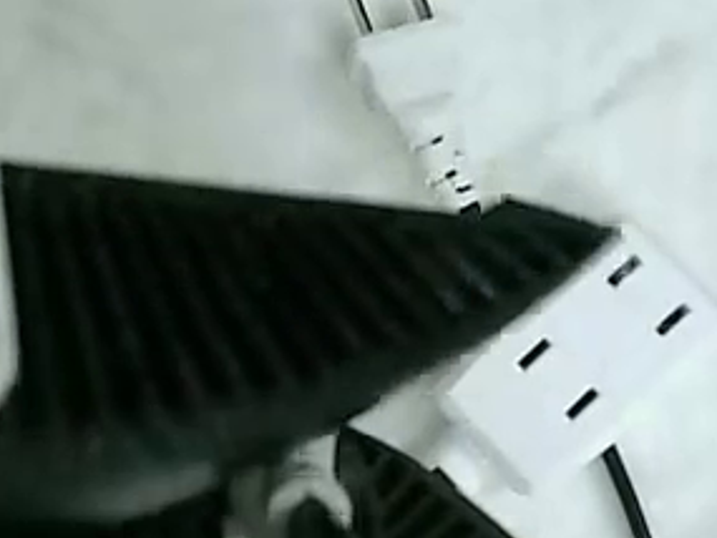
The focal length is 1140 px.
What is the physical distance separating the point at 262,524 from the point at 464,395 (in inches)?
3.68

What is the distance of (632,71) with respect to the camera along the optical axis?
9.74 inches

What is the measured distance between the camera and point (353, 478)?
12.0 centimetres

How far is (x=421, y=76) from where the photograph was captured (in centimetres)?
23.7

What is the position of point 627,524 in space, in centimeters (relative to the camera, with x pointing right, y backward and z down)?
(5.1, -22.2, 4.9)

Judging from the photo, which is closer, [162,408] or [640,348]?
[162,408]

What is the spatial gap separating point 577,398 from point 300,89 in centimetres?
8.8

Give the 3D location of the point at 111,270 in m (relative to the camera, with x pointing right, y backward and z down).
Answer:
(-0.017, -0.079, 0.000)

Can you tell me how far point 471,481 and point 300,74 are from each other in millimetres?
92

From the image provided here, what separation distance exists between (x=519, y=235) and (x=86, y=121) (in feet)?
0.53

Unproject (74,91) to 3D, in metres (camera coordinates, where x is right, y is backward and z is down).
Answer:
(-0.060, -0.240, -0.038)

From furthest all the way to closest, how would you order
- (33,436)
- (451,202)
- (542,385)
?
(451,202) > (542,385) > (33,436)

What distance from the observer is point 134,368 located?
0.250 ft

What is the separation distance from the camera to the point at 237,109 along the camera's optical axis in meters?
0.24

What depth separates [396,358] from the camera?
0.09 meters

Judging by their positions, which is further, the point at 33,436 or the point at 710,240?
the point at 710,240

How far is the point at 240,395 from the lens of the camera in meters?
0.08

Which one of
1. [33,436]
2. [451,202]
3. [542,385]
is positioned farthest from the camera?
[451,202]

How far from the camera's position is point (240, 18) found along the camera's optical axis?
0.25m

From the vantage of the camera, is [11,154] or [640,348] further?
[11,154]

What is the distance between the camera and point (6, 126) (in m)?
0.24

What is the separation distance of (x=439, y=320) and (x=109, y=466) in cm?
2.8
